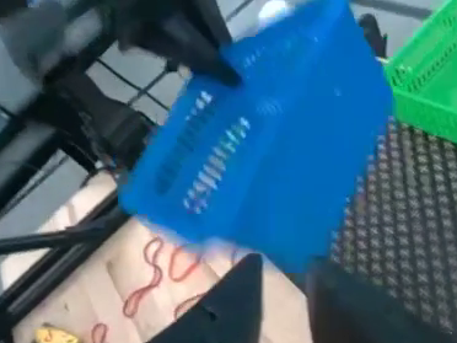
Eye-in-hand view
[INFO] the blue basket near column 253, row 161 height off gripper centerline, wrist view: 0.01 metres up
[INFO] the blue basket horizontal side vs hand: left
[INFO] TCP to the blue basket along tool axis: 0.08 metres
